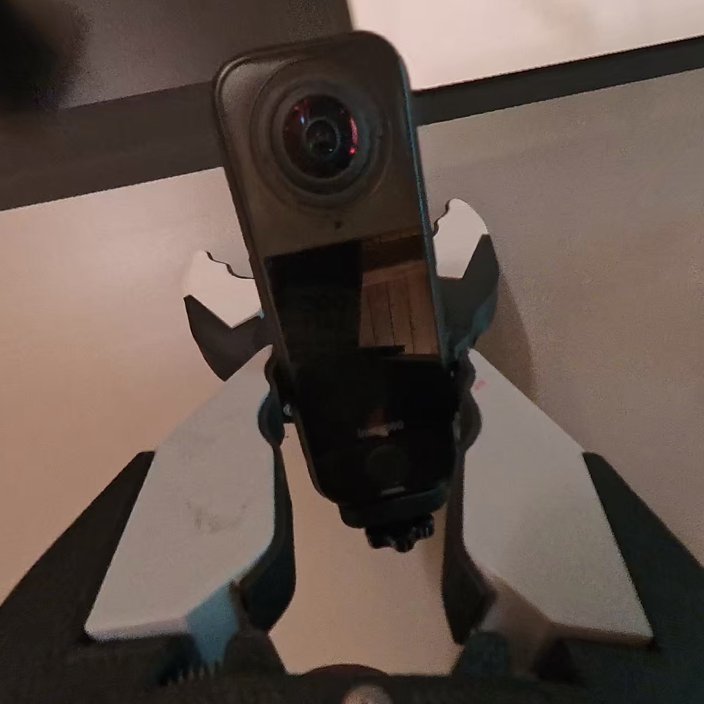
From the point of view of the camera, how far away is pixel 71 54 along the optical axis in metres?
0.276

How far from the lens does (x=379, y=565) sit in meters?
0.244

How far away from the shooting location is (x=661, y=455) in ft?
0.811

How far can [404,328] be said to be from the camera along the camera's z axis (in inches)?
4.64

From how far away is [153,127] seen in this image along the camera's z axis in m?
0.272

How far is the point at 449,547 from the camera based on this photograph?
0.232ft

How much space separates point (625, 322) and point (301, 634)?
9.96 inches

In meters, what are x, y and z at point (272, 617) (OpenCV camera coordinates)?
(-0.013, 0.044, 0.072)

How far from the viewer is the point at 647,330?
0.255 meters

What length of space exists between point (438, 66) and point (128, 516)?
0.921ft

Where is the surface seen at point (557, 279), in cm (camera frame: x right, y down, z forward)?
(11.8, -3.9, 25.9)

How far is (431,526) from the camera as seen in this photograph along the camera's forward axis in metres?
0.134

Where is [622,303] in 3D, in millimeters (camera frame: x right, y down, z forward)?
(155, -25, 257)

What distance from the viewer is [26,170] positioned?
10.61 inches
